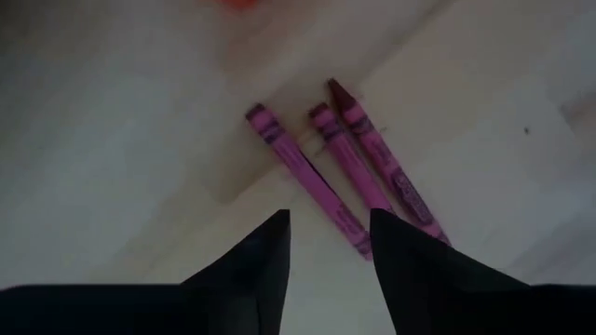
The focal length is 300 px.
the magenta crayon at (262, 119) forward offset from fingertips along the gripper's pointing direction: 0.8 in.
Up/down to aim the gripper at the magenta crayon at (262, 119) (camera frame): Up.
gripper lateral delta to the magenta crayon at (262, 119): Left 1.0 in.
